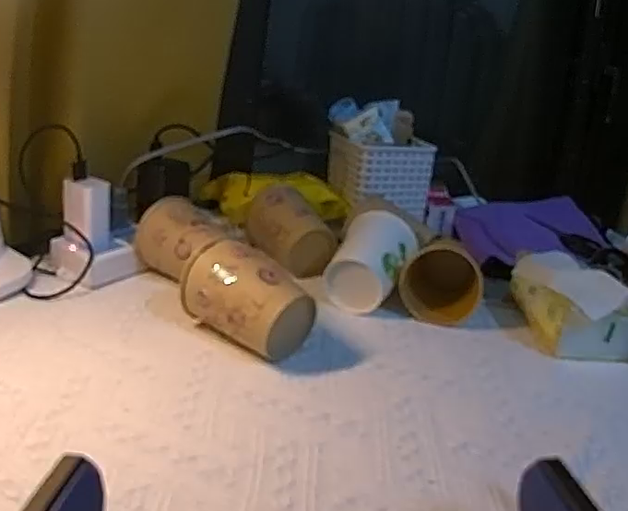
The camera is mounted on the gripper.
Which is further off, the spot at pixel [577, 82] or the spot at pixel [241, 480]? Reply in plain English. Between the spot at pixel [241, 480] and the spot at pixel [577, 82], the one that lies farther from the camera is the spot at pixel [577, 82].
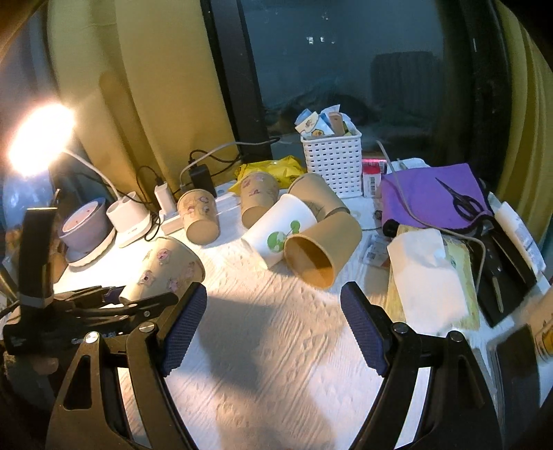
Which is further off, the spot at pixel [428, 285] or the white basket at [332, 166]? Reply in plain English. Between the white basket at [332, 166] and the spot at pixel [428, 285], the one that lies farther from the camera is the white basket at [332, 166].
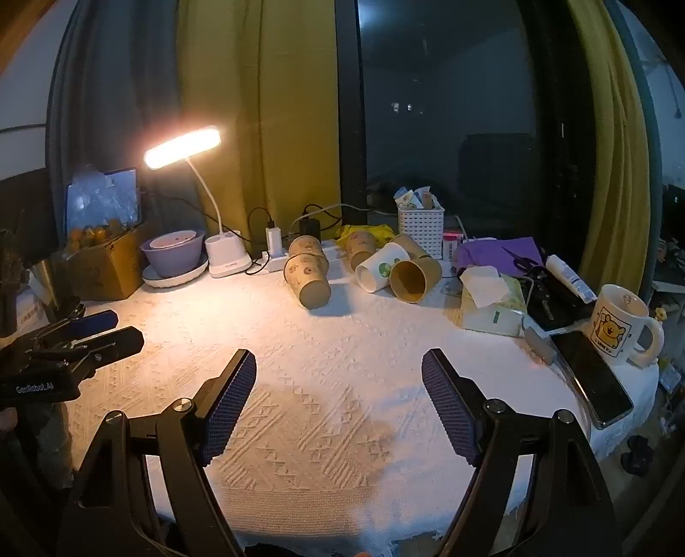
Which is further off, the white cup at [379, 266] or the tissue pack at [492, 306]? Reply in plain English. Between the tissue pack at [492, 306] and the white cup at [379, 266], the one that lies farther from the camera is the white cup.
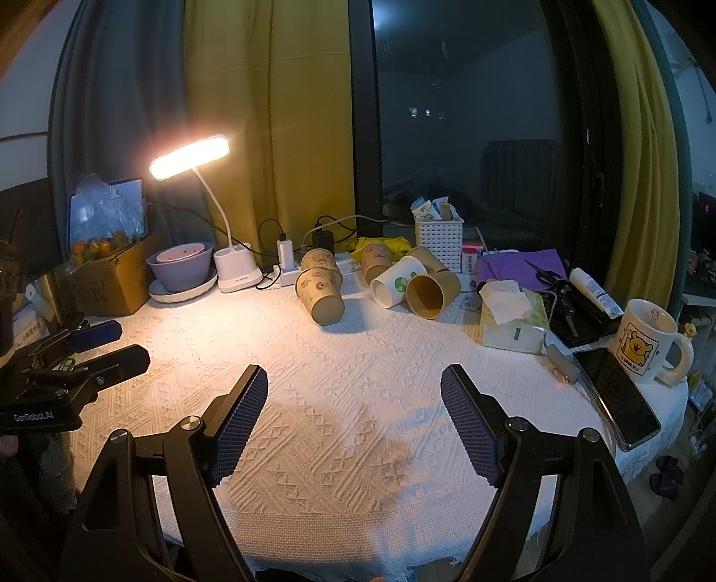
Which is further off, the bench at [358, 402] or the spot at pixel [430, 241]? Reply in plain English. Between the spot at pixel [430, 241] and the bench at [358, 402], the one that lies farther from the camera is the spot at pixel [430, 241].
